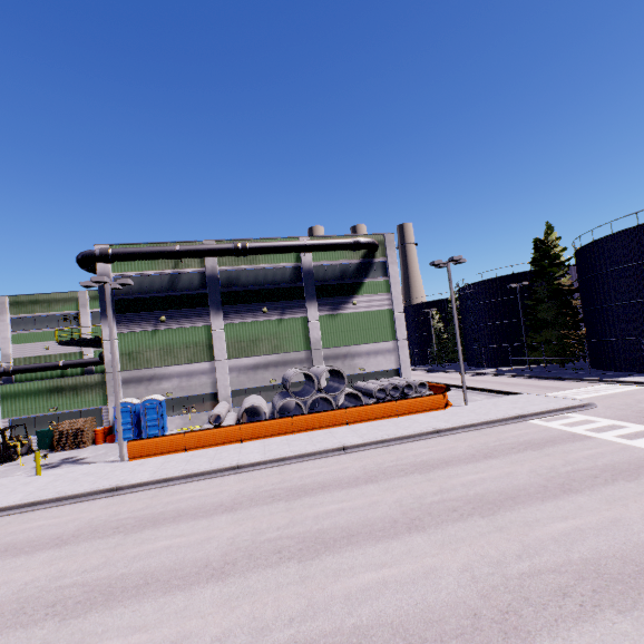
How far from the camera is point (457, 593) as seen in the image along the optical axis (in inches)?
261

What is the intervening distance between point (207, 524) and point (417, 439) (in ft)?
34.4

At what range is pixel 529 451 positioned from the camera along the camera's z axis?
1386 centimetres

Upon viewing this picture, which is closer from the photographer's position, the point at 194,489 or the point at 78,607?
the point at 78,607

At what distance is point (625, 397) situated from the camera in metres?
21.3

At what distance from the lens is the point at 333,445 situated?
17546mm

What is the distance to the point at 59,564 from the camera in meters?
9.78

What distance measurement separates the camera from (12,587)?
351 inches

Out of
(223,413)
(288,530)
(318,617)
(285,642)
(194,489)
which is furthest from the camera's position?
(223,413)

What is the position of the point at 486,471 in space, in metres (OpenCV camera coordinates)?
(5.90, 5.39, 12.38)

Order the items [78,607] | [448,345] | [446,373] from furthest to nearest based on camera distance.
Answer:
[448,345] → [446,373] → [78,607]

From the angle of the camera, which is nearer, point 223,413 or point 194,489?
point 194,489

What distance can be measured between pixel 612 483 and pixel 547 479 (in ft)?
5.57

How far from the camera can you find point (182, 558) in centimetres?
923

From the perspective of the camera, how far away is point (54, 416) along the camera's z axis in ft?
89.3

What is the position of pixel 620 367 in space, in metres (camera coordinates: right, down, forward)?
(26.73, 4.07, 30.82)

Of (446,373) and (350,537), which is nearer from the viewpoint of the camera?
(350,537)

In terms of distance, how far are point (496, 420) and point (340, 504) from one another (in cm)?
1154

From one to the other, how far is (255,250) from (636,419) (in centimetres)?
2644

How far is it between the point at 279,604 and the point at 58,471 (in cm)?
1777

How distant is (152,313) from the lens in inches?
1145

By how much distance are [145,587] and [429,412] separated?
711 inches

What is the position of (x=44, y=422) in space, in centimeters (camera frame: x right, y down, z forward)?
(-2062, 755, 2706)
